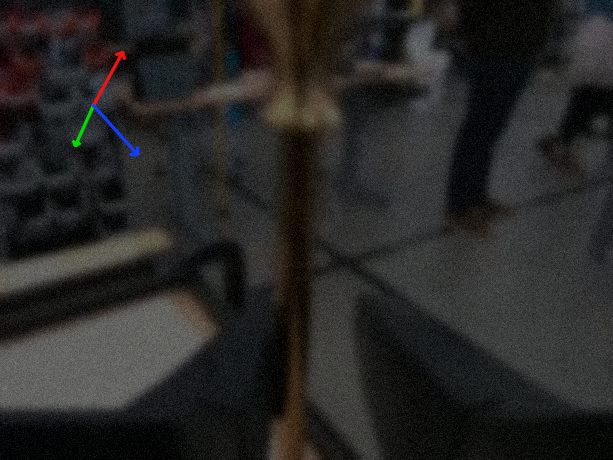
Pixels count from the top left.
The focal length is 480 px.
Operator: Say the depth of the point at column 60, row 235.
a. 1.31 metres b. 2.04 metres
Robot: b
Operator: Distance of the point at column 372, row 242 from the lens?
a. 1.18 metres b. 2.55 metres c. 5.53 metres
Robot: b
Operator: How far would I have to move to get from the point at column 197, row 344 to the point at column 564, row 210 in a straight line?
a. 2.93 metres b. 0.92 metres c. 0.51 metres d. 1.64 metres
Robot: a
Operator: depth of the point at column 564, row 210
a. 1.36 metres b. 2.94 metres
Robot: b
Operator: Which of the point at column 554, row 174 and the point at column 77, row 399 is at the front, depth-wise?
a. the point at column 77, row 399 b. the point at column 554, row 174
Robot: a
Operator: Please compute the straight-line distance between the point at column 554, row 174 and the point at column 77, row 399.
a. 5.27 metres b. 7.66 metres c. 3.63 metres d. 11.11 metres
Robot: c
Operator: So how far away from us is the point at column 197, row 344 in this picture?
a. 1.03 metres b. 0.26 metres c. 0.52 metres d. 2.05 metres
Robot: c
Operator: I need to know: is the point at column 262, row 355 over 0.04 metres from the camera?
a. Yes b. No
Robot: a
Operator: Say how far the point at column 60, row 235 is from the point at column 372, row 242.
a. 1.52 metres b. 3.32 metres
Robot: a
